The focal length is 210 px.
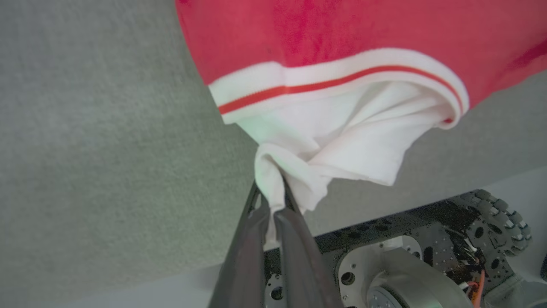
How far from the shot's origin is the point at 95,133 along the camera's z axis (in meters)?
0.102

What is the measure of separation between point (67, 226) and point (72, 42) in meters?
0.100

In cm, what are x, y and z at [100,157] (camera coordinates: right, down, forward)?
(-8.9, 0.6, 10.6)

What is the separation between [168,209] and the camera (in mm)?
121

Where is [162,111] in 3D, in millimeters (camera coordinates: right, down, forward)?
(-55, -18, 104)

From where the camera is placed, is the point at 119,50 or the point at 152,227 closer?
the point at 119,50

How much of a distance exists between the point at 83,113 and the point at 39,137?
0.088ft

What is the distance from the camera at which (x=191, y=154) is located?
0.371ft

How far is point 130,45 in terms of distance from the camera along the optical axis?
9.5 cm

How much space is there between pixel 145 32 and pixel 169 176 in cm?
7.2

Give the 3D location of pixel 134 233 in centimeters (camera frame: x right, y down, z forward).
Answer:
(-8.2, 5.2, 12.3)

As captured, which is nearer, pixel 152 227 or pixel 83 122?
pixel 83 122

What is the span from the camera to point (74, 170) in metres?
0.106

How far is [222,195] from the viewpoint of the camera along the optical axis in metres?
0.125

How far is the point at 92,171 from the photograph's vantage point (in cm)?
10.7

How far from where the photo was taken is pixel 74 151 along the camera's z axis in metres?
0.103

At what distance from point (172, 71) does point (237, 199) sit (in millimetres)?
78

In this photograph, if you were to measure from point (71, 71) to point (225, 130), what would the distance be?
7.6 centimetres

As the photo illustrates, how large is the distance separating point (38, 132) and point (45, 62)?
3.5 cm

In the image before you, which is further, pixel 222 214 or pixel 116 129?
pixel 222 214

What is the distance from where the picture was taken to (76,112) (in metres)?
0.098
